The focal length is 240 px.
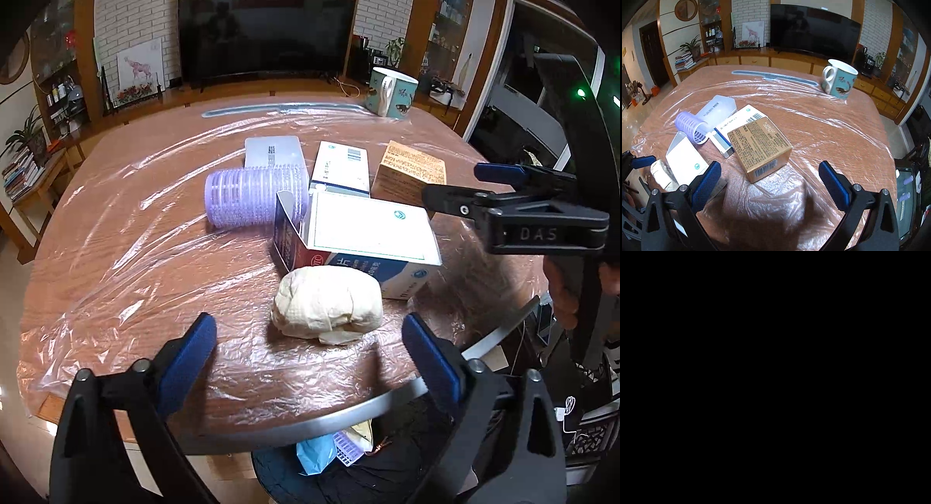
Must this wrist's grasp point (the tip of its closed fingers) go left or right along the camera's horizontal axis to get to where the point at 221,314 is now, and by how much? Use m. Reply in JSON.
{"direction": "left", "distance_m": 0.053}

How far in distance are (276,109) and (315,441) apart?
505mm

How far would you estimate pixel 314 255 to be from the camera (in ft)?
0.393

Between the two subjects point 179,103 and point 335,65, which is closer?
point 179,103

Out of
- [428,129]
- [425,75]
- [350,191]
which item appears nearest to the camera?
[350,191]

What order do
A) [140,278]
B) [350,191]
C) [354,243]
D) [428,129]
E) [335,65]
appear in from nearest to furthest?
[354,243] < [140,278] < [350,191] < [428,129] < [335,65]

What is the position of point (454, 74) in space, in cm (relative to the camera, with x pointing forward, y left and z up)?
(166.5, -160.9, 197.6)

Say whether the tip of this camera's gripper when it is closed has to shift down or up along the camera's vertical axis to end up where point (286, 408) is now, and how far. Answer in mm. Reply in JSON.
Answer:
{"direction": "down", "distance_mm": 48}

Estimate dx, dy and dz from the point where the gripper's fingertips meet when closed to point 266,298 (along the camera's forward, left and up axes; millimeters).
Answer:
(16, 25, 8)

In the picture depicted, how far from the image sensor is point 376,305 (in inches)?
3.94

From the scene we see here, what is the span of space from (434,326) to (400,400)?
2.58 inches

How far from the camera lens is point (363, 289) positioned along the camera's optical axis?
0.328ft

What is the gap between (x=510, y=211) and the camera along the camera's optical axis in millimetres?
84

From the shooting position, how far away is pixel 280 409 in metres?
0.109

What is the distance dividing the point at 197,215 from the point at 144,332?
10.3cm

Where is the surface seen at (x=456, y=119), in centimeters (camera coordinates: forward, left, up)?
(195.8, -164.8, 149.7)

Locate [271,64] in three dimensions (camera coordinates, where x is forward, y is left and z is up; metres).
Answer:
(1.326, 0.261, 1.388)

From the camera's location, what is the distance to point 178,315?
133 millimetres

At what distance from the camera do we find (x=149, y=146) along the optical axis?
24.8 centimetres

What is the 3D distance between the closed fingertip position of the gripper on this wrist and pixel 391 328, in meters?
0.057

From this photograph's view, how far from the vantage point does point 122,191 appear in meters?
0.195

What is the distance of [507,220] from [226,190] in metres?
0.164

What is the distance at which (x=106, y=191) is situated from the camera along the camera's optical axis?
19.4 cm

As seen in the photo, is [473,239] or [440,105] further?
[440,105]

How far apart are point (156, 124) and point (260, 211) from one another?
316 mm

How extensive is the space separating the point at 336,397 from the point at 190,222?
0.540 feet
